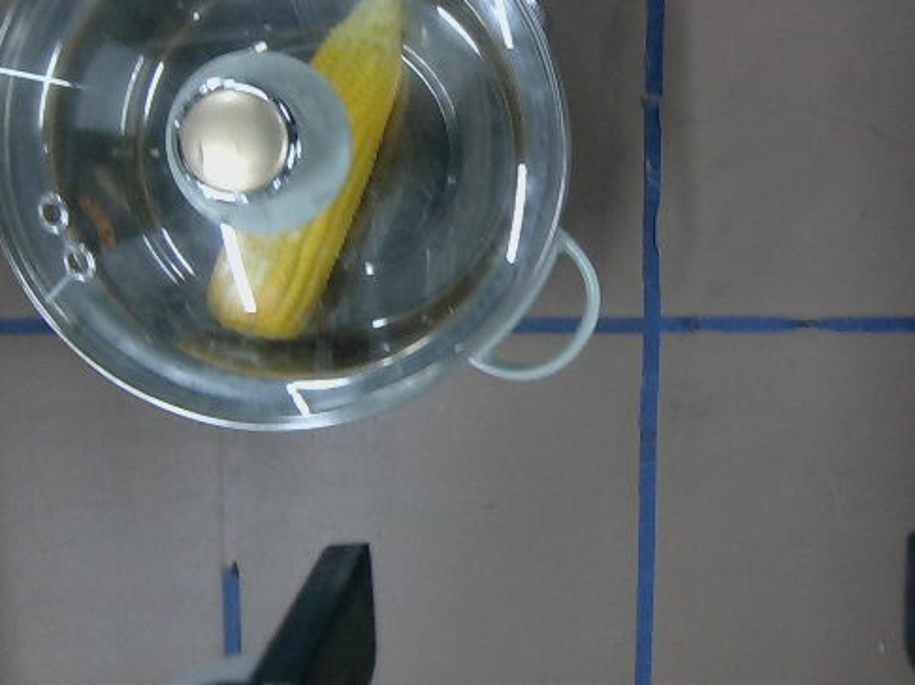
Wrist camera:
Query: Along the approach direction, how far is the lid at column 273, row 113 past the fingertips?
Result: 0.157 m.
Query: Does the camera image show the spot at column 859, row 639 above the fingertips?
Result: No.
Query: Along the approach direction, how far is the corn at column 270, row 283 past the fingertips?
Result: 0.254 m.
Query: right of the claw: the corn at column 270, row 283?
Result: No.
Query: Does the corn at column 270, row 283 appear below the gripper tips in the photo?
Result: No.
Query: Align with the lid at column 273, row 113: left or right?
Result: Left.
